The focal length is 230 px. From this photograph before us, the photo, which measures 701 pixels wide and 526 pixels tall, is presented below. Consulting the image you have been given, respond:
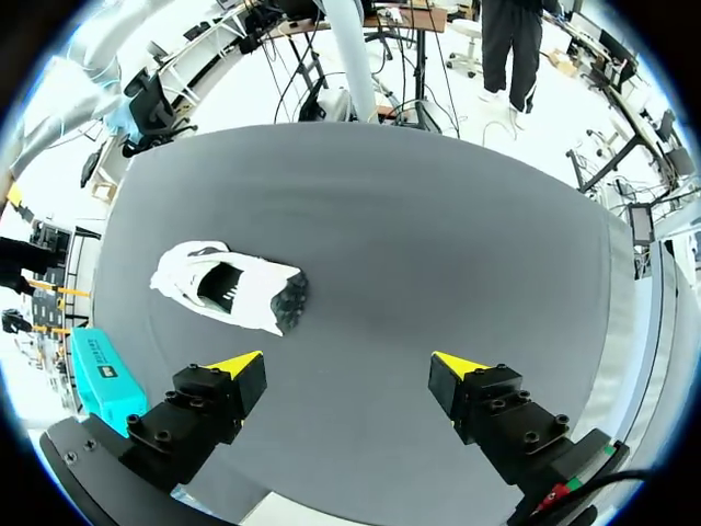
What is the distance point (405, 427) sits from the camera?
0.244 metres

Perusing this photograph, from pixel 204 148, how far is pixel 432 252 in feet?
1.798

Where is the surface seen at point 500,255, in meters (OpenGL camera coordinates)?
(0.202, 0.017, -0.261)

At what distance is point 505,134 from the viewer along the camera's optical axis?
1.052 meters

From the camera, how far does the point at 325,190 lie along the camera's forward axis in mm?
327

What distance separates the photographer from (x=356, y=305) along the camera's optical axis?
0.288m

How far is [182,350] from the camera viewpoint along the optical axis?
0.336 meters

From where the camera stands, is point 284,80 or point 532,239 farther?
point 284,80

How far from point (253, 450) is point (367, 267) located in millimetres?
359

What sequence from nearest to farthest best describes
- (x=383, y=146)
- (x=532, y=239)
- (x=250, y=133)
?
(x=532, y=239), (x=383, y=146), (x=250, y=133)

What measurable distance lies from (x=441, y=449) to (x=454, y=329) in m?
0.177

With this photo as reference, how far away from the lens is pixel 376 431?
0.251 metres

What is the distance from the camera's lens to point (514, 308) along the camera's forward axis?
9.63 inches

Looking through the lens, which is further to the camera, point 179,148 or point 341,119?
point 341,119

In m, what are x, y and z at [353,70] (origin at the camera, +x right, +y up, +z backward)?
(0.015, 0.659, -0.560)

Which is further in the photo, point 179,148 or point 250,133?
point 179,148

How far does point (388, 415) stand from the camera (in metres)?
0.253

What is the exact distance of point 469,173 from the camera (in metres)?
0.289

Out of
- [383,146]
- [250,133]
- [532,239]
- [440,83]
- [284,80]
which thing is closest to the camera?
[532,239]

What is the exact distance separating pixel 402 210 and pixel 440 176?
8.2 cm

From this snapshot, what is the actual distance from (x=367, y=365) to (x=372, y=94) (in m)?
0.878

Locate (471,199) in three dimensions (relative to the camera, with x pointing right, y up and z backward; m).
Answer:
(0.172, 0.096, -0.282)

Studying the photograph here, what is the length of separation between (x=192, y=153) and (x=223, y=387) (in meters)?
0.608
